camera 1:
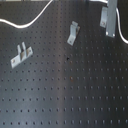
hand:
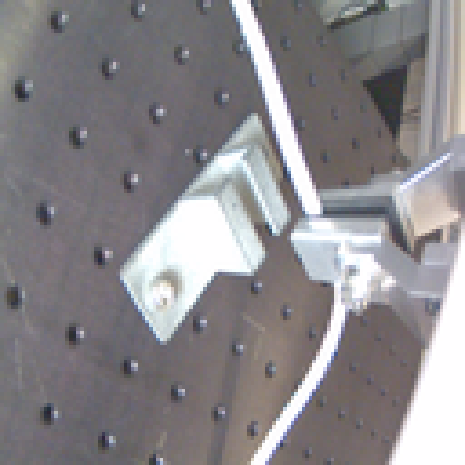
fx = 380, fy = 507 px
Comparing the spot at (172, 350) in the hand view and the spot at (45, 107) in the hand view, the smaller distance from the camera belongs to the spot at (45, 107) in the hand view.
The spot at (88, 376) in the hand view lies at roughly 13 cm from the camera.
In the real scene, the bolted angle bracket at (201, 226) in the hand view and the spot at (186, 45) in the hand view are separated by 6 cm, point to point.
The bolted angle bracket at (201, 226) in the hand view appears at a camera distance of 15 cm.
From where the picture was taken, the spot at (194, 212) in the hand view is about 15 cm away.
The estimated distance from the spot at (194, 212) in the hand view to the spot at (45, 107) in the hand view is 6 cm.
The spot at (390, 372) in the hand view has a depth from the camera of 27 cm.
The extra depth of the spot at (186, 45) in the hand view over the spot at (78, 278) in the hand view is 3 cm.
